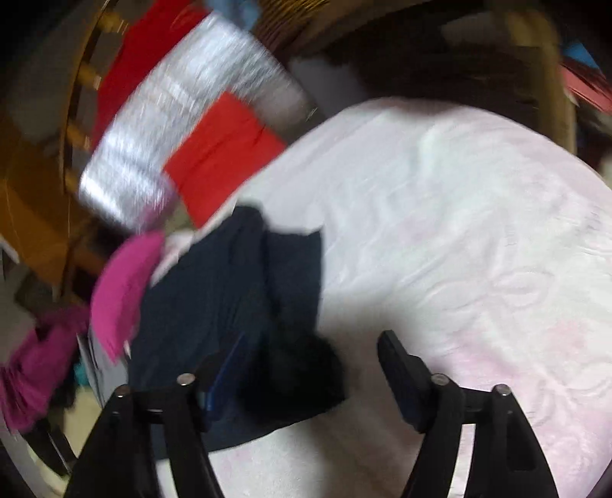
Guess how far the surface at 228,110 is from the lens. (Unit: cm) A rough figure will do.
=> 62 cm
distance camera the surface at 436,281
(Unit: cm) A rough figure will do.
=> 16 cm
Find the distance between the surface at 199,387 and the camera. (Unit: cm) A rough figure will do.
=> 7 cm
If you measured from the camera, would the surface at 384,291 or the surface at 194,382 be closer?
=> The surface at 194,382
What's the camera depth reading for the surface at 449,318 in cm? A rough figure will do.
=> 14 cm
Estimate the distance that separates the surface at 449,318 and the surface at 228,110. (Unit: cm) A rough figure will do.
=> 83 cm
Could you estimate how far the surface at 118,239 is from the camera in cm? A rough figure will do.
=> 83 cm
